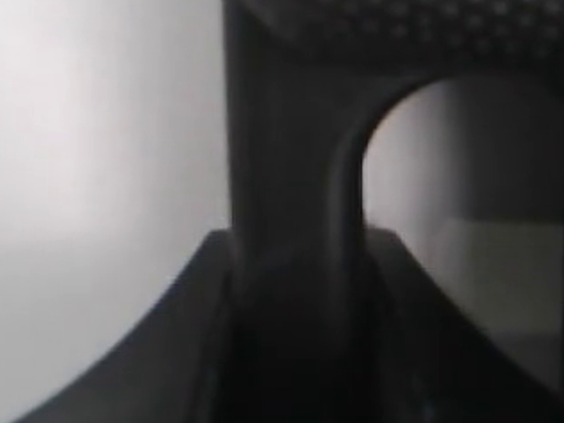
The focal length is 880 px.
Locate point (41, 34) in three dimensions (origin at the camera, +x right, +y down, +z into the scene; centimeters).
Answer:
(-3.4, -2.5, 12.2)

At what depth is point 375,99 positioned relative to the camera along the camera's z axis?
81 millimetres

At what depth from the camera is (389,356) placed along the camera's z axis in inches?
3.44

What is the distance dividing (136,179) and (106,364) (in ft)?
0.16

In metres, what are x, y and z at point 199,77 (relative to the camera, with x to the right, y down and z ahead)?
(-0.012, -0.019, 0.122)

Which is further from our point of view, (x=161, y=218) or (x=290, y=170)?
(x=161, y=218)

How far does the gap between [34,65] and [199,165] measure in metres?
0.03

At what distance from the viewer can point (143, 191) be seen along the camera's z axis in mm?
128

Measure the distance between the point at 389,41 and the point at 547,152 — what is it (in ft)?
0.19

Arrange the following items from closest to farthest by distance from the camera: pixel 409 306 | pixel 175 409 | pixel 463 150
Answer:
pixel 175 409 < pixel 409 306 < pixel 463 150

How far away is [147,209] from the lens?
0.13 metres

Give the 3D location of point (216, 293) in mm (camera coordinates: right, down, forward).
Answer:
(-7, 9, 97)

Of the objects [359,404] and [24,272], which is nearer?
[359,404]

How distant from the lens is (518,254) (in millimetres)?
124

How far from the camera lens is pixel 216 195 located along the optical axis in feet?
0.42

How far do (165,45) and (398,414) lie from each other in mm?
64

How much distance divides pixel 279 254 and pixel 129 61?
0.05 m

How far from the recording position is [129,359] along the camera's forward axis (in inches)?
3.29

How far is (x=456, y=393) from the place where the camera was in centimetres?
7.8

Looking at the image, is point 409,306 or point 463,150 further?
point 463,150

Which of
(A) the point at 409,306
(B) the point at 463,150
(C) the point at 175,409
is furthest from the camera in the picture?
(B) the point at 463,150

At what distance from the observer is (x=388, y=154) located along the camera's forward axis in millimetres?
123

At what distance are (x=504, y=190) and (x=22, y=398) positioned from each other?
0.258 ft
